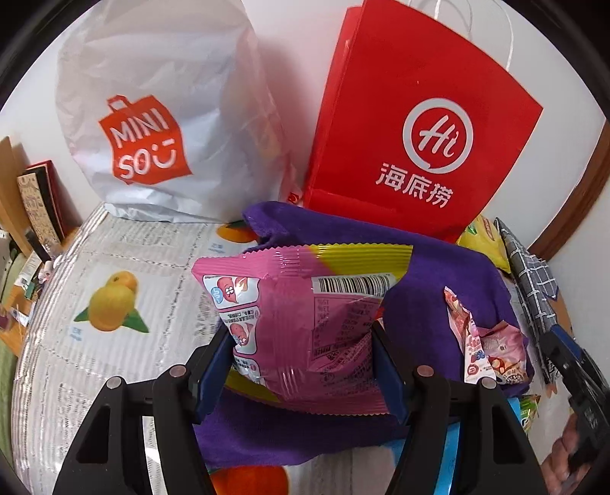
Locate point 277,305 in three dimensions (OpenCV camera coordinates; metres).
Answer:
(-0.009, 0.015, 0.087)

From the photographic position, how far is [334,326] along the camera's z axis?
87mm

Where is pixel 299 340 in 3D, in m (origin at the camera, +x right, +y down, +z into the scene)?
(-0.001, 0.028, 0.085)

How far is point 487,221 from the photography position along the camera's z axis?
33.3 cm

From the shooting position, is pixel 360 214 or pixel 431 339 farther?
pixel 360 214

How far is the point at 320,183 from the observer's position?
0.238 meters

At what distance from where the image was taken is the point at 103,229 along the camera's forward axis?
0.207 meters

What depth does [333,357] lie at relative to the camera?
0.088 metres

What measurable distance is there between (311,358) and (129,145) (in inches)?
9.05

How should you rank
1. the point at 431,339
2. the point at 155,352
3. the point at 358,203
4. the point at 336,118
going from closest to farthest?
the point at 155,352, the point at 336,118, the point at 431,339, the point at 358,203

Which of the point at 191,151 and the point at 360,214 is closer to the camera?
the point at 191,151

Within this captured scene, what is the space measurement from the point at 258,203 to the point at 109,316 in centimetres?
17.8

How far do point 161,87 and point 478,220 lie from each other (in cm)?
45.7

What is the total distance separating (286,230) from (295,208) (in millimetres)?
35

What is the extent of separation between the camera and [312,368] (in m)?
0.087

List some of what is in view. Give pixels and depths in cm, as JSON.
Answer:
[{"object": "white plastic bag", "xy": [160, 114], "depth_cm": 13.1}, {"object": "purple cloth", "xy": [439, 274], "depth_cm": 26.4}]

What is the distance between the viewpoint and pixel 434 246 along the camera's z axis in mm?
262

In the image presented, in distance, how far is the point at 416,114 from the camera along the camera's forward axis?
0.165m
